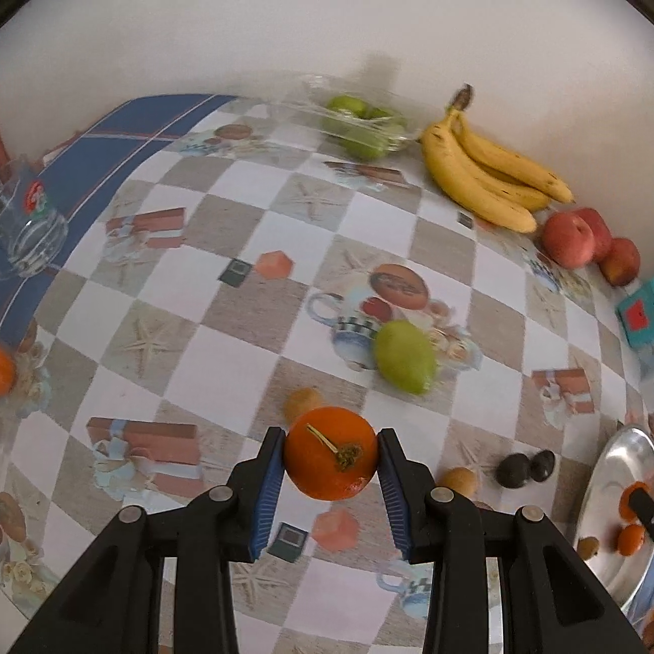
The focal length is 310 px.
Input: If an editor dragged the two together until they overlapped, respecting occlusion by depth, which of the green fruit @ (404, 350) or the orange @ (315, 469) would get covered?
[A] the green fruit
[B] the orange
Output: A
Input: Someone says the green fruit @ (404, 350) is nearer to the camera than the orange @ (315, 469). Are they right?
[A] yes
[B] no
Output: B
